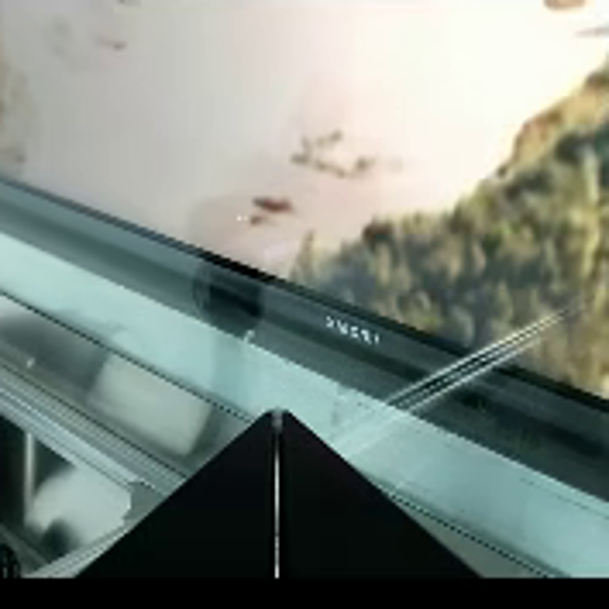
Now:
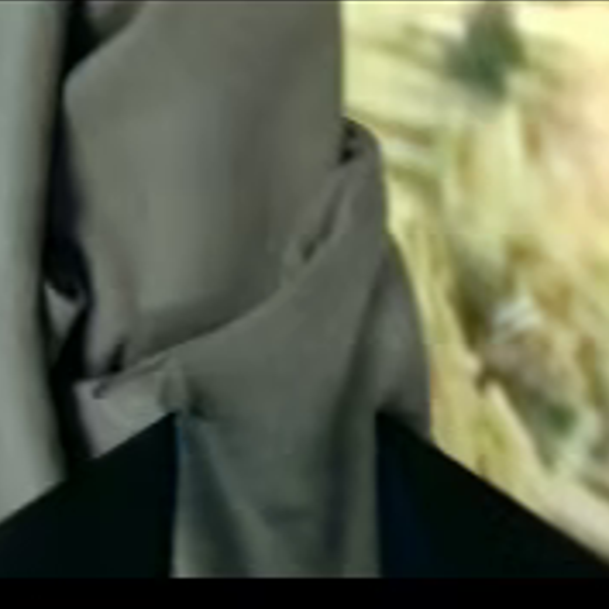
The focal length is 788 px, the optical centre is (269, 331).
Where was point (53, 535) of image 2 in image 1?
on the gripper
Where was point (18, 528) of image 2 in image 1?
on the gripper
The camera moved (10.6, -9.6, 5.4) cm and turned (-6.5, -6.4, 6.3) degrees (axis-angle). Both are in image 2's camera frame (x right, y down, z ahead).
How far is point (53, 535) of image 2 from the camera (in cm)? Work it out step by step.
Same point in image 1: it moves with the camera, so can't triangulate
Depth ≈ 11.3 cm
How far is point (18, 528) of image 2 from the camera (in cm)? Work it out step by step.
Same point in image 1: it moves with the camera, so can't triangulate
Depth ≈ 11.7 cm
